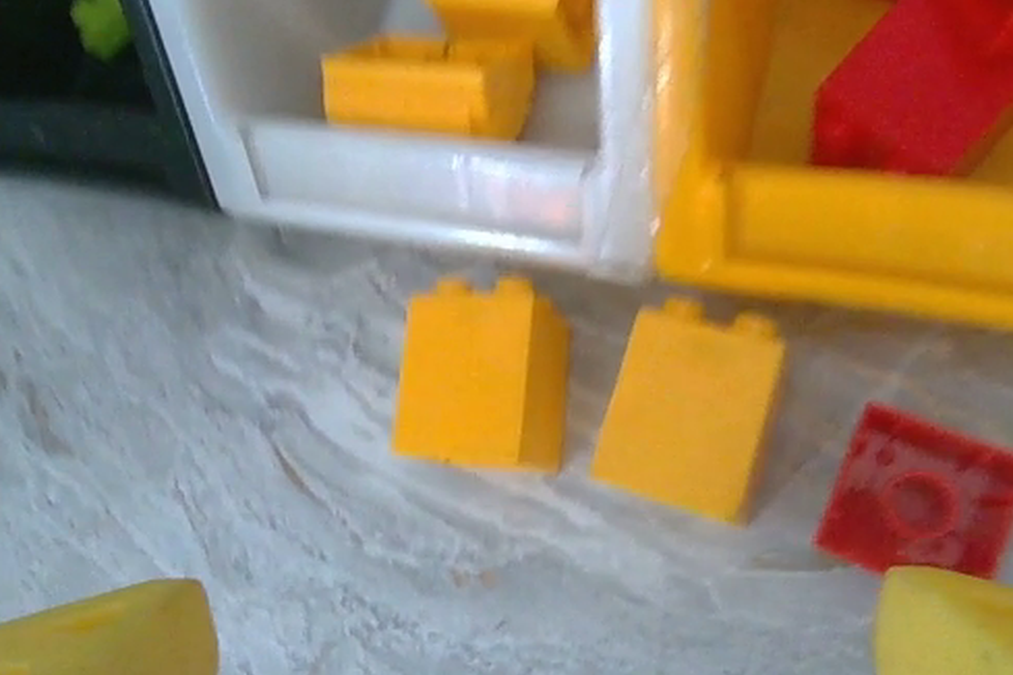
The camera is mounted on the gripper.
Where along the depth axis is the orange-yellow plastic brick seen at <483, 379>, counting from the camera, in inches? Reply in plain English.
In camera coordinates, the orange-yellow plastic brick seen at <483, 379> has a depth of 7.2 inches.

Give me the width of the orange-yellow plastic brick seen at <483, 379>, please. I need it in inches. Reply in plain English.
The orange-yellow plastic brick seen at <483, 379> measures 1.6 inches across.

